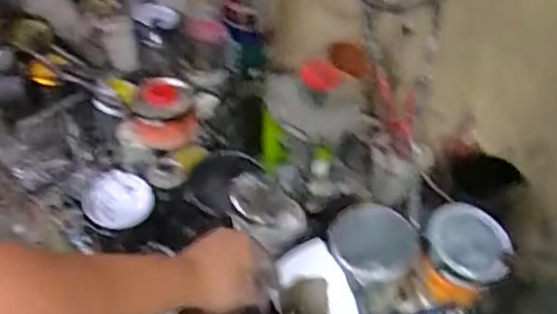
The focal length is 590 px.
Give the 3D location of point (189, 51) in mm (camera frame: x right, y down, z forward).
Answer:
(-156, -184, 1031)

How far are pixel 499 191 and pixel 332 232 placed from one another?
0.957 feet

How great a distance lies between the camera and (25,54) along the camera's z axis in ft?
3.425

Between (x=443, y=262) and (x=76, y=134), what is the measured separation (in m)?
0.636

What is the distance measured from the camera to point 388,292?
814 millimetres

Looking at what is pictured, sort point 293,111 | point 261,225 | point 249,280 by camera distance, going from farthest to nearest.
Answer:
point 261,225 > point 293,111 > point 249,280

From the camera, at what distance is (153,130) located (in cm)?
92.4

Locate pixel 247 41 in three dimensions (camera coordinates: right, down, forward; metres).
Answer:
(-0.059, -0.219, 1.114)

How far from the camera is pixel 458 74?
0.916m

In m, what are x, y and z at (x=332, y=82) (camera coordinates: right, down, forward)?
(0.065, -0.090, 0.712)

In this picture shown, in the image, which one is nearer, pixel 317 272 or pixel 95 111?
pixel 317 272

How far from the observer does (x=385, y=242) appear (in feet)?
2.917

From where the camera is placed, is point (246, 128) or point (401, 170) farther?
point (246, 128)

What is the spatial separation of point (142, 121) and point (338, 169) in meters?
0.358

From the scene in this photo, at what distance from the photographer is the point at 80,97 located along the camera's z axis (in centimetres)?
99.7

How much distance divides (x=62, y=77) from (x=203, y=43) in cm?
24.9

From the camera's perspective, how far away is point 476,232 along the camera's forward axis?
861 millimetres

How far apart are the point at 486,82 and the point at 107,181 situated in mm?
586

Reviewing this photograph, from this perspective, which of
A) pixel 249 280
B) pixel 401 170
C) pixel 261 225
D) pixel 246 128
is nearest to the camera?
pixel 249 280

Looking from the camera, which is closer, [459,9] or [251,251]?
[251,251]

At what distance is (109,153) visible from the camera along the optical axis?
1.040 meters

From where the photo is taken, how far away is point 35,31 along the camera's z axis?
3.489ft

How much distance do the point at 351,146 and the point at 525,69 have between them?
352 mm
